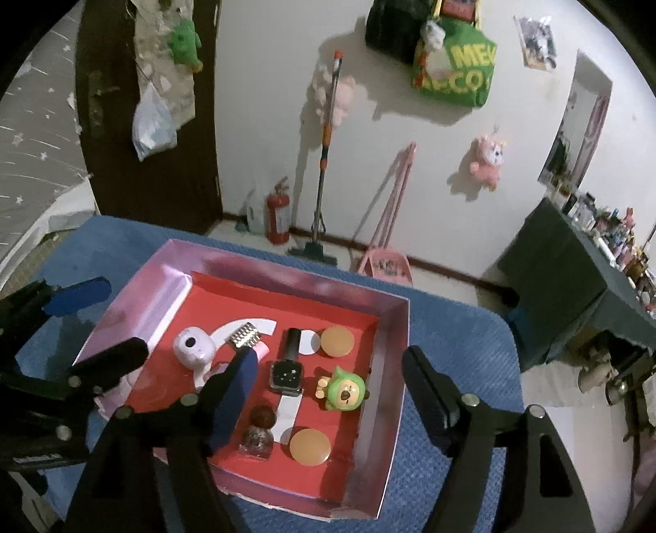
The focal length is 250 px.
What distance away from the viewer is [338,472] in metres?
0.193

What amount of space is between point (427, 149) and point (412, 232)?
48.5cm

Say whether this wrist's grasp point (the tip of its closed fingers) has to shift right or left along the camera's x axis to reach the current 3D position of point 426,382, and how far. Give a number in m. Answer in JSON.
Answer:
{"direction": "right", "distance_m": 0.036}

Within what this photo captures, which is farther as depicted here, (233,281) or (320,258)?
(320,258)

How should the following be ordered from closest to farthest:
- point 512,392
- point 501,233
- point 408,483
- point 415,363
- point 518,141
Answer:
point 415,363 → point 408,483 → point 512,392 → point 518,141 → point 501,233

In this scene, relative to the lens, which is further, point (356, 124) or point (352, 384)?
point (356, 124)

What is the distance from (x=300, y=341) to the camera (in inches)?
11.34

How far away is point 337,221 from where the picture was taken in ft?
4.613

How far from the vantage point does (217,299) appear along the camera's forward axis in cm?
31.2

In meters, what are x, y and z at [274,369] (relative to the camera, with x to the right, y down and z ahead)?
(-0.056, 0.087, 0.244)

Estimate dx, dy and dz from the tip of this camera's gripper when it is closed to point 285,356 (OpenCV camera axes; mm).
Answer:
(-48, 40, 129)

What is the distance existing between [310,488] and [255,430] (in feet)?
0.259

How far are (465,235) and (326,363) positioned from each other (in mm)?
1290

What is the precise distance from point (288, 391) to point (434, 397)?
187 millimetres

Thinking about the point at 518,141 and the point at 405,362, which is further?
the point at 518,141

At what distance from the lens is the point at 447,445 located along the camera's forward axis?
62 millimetres

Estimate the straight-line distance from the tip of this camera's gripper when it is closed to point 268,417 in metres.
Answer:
0.132

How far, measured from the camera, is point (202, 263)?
0.998 feet

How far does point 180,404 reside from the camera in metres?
0.070

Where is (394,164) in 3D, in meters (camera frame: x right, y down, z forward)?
(0.316, -0.579, 1.086)

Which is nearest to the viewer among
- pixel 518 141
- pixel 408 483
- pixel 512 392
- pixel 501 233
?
pixel 408 483

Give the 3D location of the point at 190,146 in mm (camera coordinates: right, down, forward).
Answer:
(-708, -708, 1003)

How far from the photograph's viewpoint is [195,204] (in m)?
1.249

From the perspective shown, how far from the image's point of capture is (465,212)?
1.146 meters

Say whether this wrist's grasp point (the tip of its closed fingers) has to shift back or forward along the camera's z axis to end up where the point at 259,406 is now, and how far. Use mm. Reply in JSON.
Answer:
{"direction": "forward", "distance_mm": 85}

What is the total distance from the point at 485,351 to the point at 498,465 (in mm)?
170

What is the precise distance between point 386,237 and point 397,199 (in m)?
0.248
